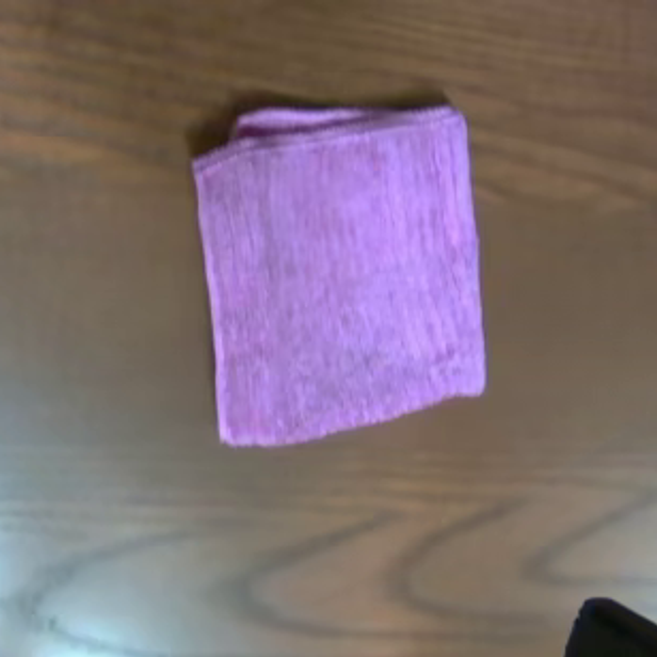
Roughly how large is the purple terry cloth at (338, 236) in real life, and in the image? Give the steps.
Actual size ≈ 16.1 cm
Opposite edges: (326, 110), (357, 426)
Size in pixels = sqrt((357 - 326)^2 + (426 - 110)^2) = 318 px
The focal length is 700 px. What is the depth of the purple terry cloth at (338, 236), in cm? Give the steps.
Distance = focal length * actual size / size in pixels = 700 * 16.1 / 318 = 35.4 cm
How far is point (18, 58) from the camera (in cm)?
32.2
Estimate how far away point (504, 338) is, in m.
0.406
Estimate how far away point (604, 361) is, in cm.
42.6
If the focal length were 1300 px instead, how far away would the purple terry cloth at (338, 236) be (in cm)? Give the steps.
Distance = focal length * actual size / size in pixels = 1300 * 16.1 / 318 = 65.8 cm
